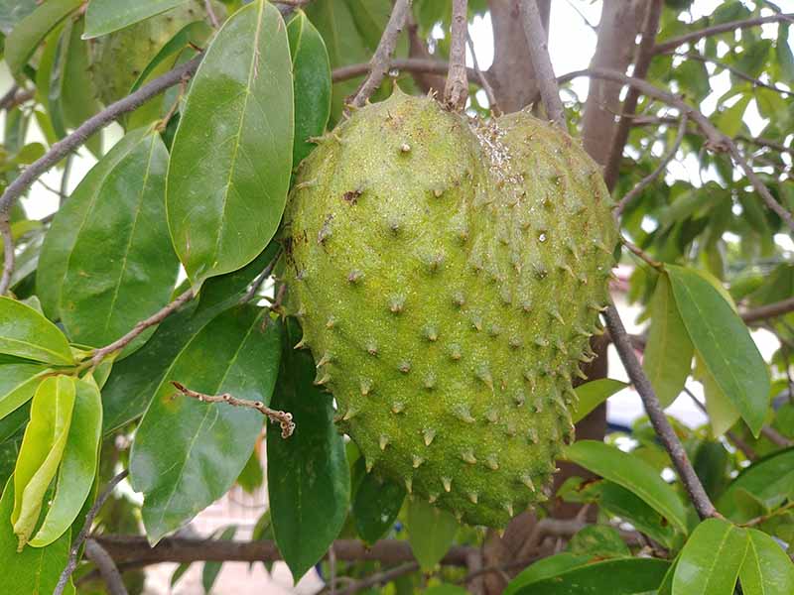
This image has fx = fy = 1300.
**Question:** How much length does the green leaf at (305, 463) have in metres? Return JSON.
**Answer:** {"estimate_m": 0.131}

**Question:** Distance of the green leaf at (305, 463) from the lens in metres? Return JSON.
**Answer:** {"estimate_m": 0.686}

**Question:** Guess the length of the bare twig at (243, 403). Use metres. Return JSON.
**Answer:** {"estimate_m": 0.057}

